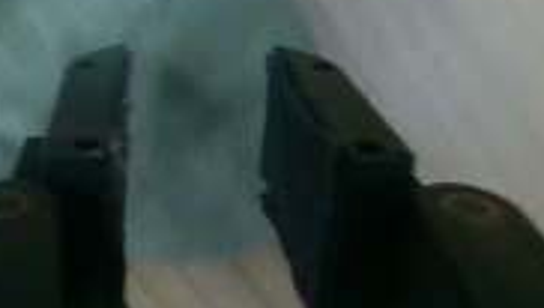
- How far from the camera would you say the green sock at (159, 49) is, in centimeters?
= 14
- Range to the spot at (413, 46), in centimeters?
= 17
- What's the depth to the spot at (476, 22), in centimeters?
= 17
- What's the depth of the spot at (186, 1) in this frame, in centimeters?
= 14
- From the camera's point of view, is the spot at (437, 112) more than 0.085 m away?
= yes
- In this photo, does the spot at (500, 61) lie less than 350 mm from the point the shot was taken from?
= yes
